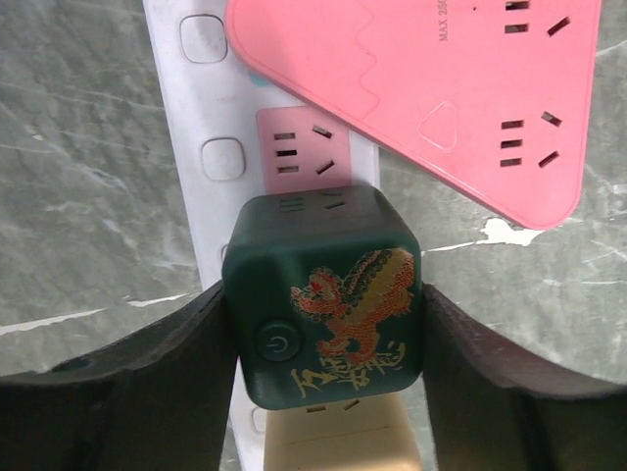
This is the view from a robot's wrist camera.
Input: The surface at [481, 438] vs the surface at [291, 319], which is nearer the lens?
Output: The surface at [481, 438]
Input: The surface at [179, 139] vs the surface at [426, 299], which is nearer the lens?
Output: The surface at [426, 299]
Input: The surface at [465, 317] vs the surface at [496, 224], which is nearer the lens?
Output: The surface at [465, 317]
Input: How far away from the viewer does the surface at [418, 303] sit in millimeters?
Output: 121 millimetres
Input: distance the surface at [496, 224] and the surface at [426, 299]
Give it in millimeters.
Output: 106 millimetres
